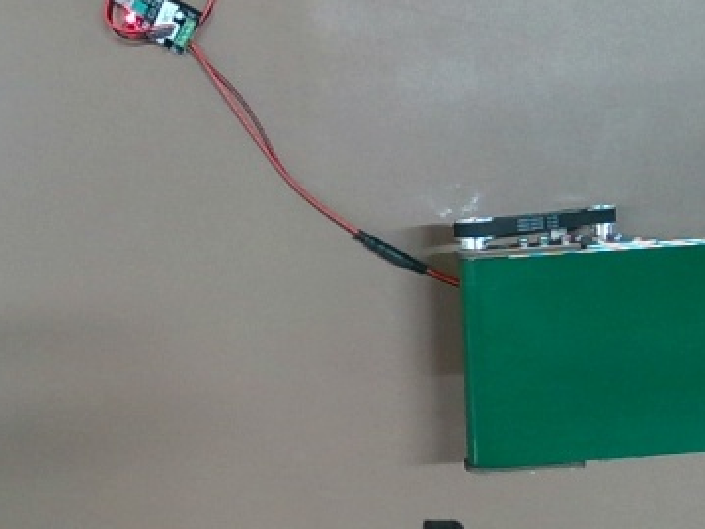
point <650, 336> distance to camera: 0.555 m.
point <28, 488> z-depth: 0.585 m.
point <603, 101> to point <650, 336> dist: 0.178 m.
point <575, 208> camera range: 0.608 m.
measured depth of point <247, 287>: 0.586 m.
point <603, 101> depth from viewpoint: 0.600 m.
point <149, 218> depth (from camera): 0.569 m.
